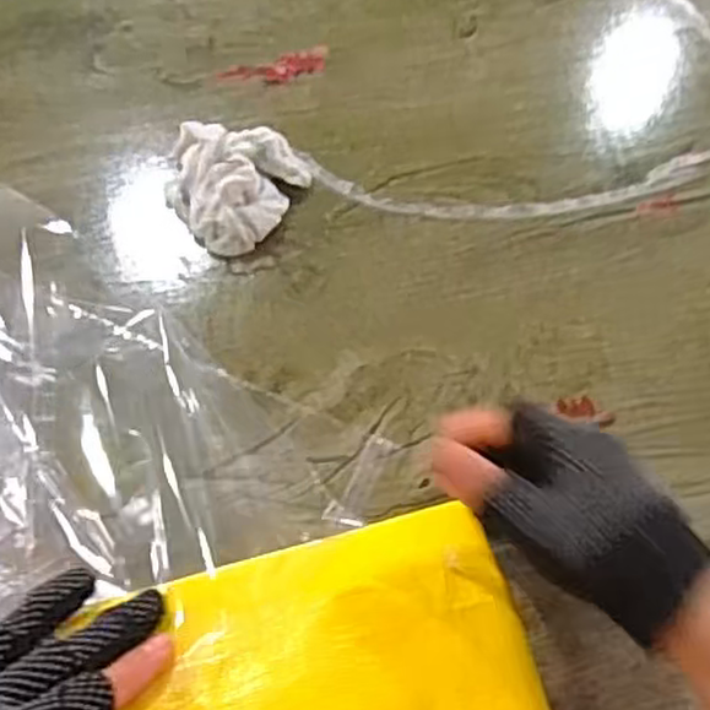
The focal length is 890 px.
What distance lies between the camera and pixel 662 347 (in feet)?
1.72

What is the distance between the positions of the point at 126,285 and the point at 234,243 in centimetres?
6.7

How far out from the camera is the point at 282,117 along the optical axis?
22.76 inches

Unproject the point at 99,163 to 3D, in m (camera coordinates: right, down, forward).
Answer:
(-0.156, -0.114, 0.559)

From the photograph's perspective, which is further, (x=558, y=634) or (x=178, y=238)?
(x=178, y=238)

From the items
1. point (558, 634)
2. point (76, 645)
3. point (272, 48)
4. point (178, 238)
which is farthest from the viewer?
point (272, 48)

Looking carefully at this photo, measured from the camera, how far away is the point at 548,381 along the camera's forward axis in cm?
50.9

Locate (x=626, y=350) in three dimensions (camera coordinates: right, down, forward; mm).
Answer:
(153, -1, 520)

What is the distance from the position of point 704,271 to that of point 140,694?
0.40 m

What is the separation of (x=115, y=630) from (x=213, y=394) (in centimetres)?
16.3

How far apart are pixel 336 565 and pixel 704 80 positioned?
417 mm

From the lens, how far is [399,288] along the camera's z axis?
530 mm

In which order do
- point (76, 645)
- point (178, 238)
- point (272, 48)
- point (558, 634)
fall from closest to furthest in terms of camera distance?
point (76, 645), point (558, 634), point (178, 238), point (272, 48)

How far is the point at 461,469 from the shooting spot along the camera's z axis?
0.36 metres

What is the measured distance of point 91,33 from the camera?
0.61 meters

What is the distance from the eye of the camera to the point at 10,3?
612 millimetres

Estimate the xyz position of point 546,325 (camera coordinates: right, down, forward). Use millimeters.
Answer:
(109, -15, 525)

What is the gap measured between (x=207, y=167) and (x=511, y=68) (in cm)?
21.2

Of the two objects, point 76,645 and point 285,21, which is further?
point 285,21

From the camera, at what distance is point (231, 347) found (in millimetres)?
505

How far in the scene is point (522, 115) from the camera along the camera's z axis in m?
0.59

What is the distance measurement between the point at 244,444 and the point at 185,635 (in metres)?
0.14

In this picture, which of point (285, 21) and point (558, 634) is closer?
point (558, 634)
